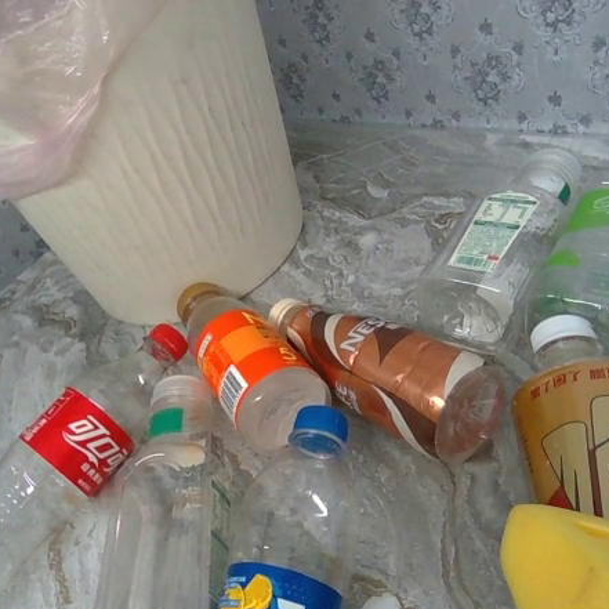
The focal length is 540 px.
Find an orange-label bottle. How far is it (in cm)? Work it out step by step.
Location: (238, 351)
Opposite edges: (209, 382), (276, 332)
Apparent size = √((276 − 209)² + (382 − 332)²) = 84 px
True size ≈ 5.3 cm
Depth = focal length × true size / apparent size = 540 × 5.3 / 84 = 34.1 cm
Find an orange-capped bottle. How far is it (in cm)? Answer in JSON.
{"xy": [260, 379], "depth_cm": 30.3}
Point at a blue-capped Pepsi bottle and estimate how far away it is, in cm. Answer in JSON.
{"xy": [281, 601], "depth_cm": 22.4}
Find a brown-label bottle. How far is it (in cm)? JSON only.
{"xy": [594, 417], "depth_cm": 22.4}
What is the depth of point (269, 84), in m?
0.408
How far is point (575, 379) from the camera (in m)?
0.239
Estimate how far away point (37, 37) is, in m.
0.282
